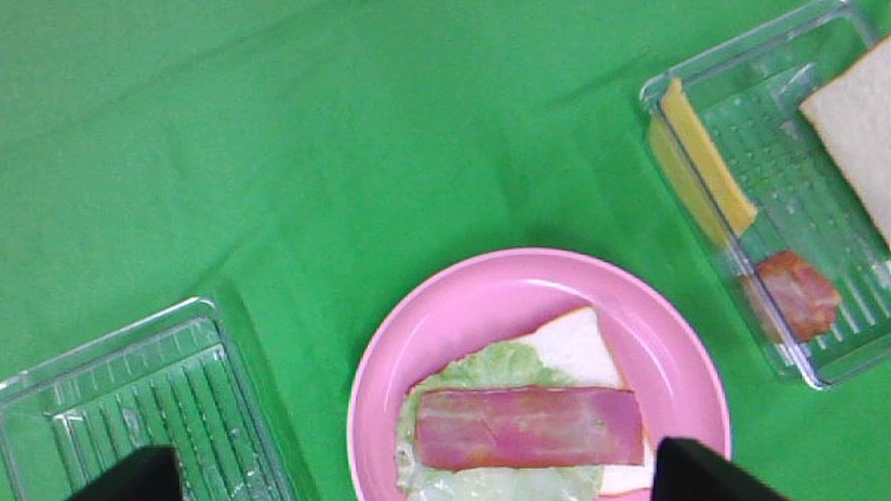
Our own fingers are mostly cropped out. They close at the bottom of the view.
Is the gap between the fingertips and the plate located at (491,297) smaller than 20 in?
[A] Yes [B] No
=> A
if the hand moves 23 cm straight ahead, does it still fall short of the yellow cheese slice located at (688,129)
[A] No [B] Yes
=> B
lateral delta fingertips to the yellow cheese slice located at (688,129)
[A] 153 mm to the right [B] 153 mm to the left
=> A
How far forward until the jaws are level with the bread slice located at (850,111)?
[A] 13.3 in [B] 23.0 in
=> A
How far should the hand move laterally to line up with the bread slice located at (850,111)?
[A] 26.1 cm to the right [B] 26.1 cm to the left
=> A
